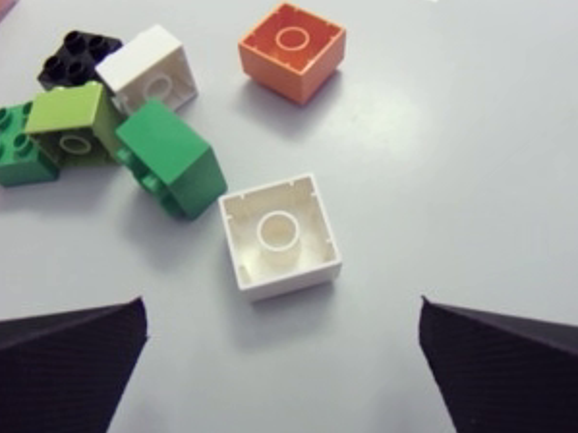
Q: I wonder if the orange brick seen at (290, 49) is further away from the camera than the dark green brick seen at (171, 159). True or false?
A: True
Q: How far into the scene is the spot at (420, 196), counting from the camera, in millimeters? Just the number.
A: 160
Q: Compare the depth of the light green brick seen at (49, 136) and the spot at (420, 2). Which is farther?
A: spot at (420, 2)
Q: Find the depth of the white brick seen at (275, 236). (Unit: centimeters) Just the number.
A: 14
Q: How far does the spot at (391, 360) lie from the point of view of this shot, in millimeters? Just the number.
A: 139
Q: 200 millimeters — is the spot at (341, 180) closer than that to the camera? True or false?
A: True
